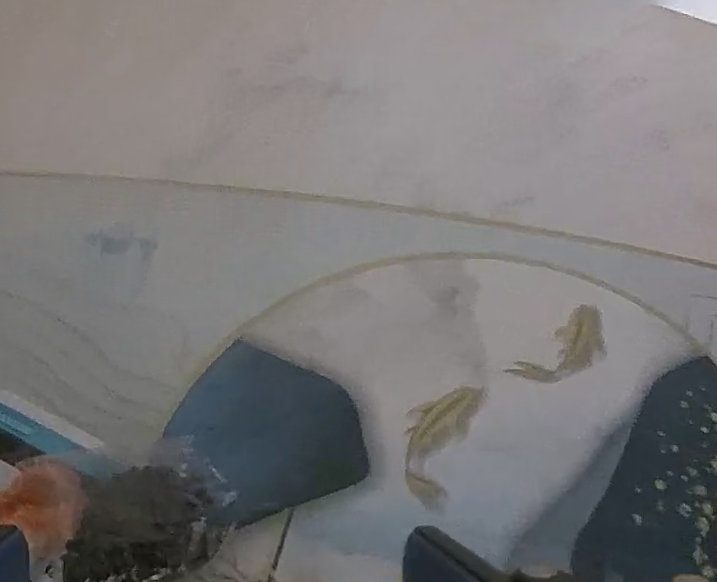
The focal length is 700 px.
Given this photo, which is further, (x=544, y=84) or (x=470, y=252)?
(x=544, y=84)

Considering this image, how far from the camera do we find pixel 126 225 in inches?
11.82

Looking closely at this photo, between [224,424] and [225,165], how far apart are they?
0.143m

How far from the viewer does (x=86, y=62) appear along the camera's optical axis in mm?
398

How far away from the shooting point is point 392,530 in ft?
0.703

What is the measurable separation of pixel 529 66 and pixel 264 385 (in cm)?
27.5

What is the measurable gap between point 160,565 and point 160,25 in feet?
1.194

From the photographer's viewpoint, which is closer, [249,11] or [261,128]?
[261,128]

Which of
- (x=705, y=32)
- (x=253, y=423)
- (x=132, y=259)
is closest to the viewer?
(x=253, y=423)

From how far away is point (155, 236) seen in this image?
0.295 meters

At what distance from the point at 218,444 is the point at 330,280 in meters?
0.085

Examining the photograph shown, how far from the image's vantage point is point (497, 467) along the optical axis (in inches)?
9.11

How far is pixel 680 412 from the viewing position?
0.251 meters

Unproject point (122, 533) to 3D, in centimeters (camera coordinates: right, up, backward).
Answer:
(-6.5, -6.7, -17.8)

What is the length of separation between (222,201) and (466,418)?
5.83 inches

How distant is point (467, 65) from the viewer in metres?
0.403

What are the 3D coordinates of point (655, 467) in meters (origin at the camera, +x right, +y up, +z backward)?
(0.111, -0.060, -0.235)

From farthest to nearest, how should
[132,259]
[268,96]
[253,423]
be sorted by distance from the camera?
[268,96] → [132,259] → [253,423]

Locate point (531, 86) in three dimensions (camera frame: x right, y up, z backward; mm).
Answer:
(105, 120, -392)

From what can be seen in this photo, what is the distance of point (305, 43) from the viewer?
0.411 meters

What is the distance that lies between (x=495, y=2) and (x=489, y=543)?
386 mm

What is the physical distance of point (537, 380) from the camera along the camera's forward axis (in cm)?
25.6

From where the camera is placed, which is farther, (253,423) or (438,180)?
(438,180)
